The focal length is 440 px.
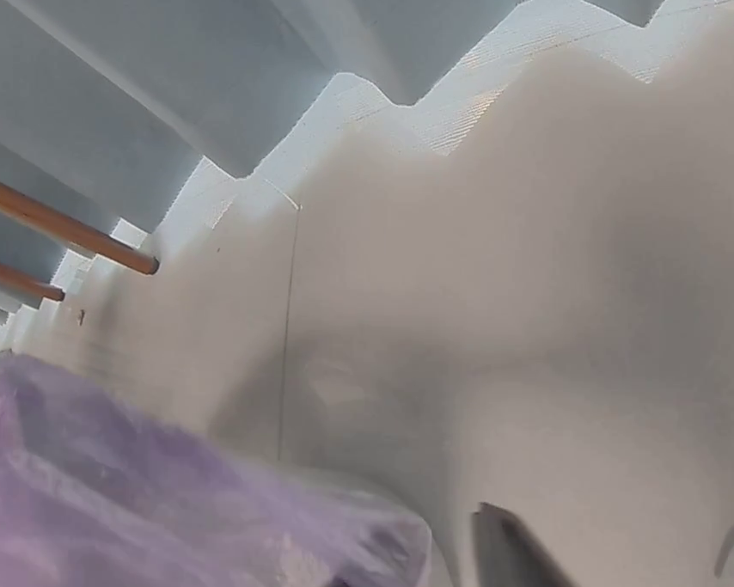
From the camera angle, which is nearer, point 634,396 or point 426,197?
point 634,396

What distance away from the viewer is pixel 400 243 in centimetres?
37.7

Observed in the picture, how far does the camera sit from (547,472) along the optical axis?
0.810 ft

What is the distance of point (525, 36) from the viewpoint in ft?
1.26

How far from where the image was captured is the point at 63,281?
76.8cm

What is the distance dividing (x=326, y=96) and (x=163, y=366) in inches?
13.79

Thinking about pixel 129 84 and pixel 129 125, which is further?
pixel 129 125

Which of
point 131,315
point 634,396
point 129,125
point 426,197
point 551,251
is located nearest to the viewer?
point 634,396

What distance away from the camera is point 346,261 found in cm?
40.3

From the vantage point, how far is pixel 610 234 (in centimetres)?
27.8

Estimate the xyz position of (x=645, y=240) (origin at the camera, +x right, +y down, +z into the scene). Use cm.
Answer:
(18.5, -3.7, 26.2)

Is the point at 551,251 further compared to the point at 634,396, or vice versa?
the point at 551,251

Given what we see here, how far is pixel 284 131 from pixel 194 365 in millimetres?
265

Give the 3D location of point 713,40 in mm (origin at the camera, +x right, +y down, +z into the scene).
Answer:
(287, -221, 278)

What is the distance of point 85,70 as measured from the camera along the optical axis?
16.13 inches

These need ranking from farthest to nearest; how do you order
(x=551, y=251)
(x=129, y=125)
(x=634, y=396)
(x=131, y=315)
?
(x=131, y=315) > (x=129, y=125) > (x=551, y=251) > (x=634, y=396)

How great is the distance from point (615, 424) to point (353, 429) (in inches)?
7.50

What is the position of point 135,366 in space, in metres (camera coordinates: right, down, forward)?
(-0.290, 0.088, 0.533)

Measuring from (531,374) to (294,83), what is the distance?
36.6 centimetres

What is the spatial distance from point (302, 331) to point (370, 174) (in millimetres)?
162

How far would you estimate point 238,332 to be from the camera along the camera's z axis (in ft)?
1.47

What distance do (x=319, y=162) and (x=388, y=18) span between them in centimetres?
18.7

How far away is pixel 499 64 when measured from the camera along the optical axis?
1.301 ft
